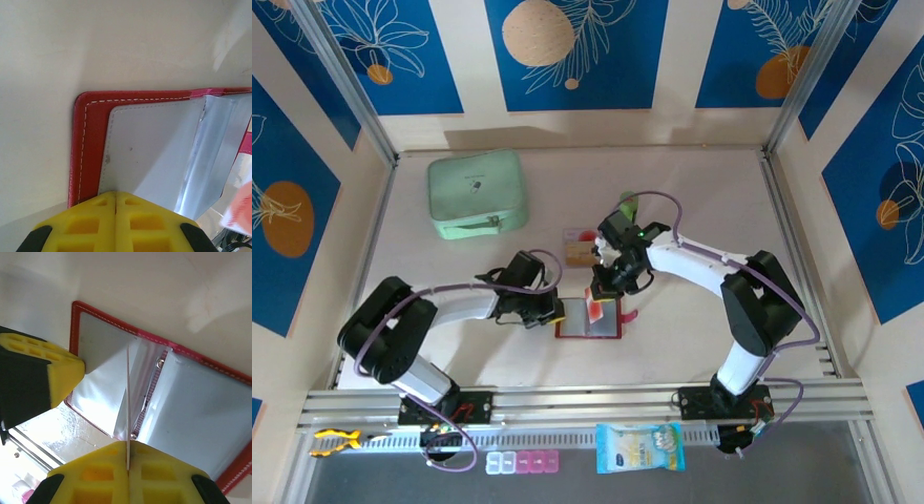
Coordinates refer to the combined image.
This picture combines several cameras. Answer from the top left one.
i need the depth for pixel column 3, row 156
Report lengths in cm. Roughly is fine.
6 cm
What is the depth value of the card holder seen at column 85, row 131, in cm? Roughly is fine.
7 cm
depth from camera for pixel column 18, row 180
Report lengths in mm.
64 mm
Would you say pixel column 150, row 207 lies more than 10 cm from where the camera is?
No
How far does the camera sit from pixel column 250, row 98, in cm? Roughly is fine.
15 cm
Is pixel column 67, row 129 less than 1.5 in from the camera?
No
